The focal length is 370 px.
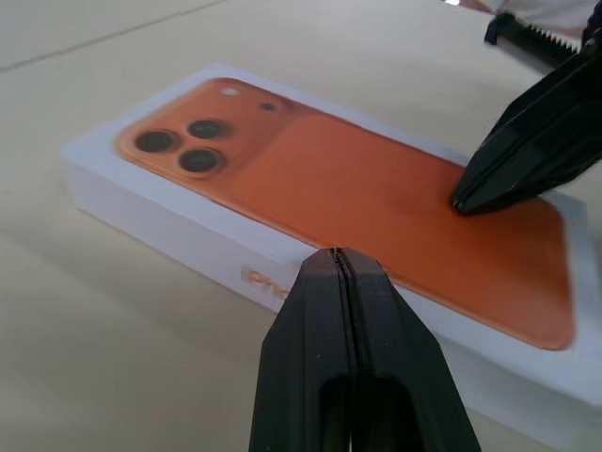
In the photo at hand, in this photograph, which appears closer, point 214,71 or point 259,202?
point 259,202

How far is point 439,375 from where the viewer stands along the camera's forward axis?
0.060 metres

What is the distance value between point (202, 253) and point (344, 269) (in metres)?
0.054

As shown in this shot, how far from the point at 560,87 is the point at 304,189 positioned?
91mm

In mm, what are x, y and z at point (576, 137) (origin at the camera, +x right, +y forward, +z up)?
(87, 117, 28)

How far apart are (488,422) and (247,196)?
9.9 cm

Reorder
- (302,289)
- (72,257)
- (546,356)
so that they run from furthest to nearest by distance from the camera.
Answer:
(72,257) > (546,356) > (302,289)

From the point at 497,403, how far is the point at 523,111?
9.4 cm

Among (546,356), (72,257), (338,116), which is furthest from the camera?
(338,116)

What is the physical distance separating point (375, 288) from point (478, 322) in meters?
0.047

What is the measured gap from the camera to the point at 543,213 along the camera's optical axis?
13.7 centimetres

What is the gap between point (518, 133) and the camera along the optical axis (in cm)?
12.4

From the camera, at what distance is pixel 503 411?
0.342 feet

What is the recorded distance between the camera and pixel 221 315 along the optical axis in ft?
0.377

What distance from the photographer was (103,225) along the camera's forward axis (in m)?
0.131

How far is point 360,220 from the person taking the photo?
0.121 metres

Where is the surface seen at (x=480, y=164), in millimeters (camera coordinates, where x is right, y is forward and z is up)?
(61, 126, 21)

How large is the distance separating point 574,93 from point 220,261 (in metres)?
0.125

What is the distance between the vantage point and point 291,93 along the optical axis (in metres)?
0.172

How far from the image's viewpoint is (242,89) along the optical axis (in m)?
0.167

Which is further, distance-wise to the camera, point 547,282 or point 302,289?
point 547,282

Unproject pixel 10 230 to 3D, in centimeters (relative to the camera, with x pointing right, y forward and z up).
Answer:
(-9.9, 12.5, -0.1)

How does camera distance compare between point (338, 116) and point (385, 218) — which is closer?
point (385, 218)
